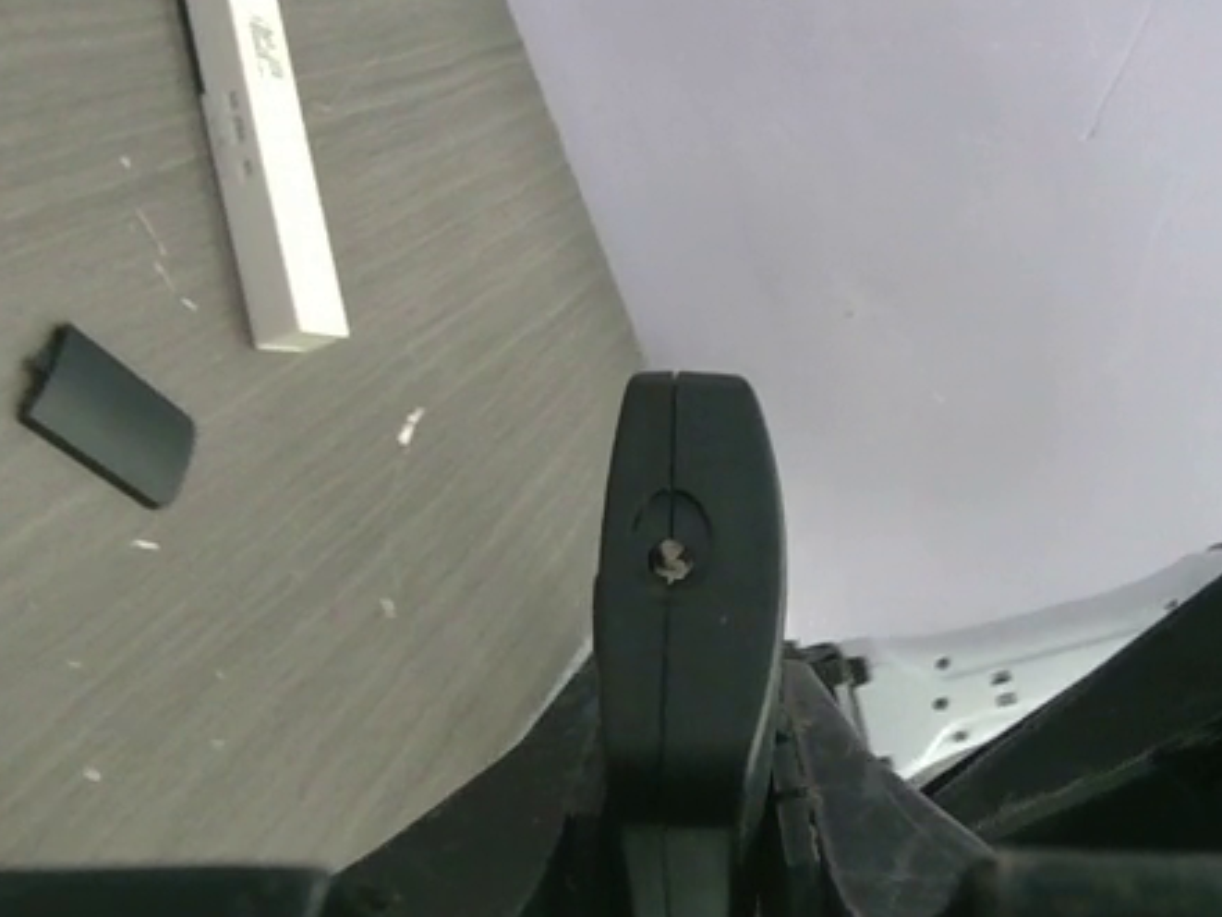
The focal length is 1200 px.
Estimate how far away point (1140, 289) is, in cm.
75.6
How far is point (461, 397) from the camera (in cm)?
58.7
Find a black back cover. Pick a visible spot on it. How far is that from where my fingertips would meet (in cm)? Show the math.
Where the fingertips would meet: at (686, 669), depth ≈ 14.9 cm
Black back cover: at (112, 416), depth ≈ 38.1 cm
Ahead = object depth − fingertip depth = 38.1 − 14.9 = 23.2 cm
Right of the fingertips ≈ -18.9 cm
Down from the fingertips ≈ -5.2 cm
Distance = √(ahead² + right² + down²) = √(23.2² + (-18.9)² + (-5.2)²) = 30.4 cm
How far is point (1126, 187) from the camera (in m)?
0.73
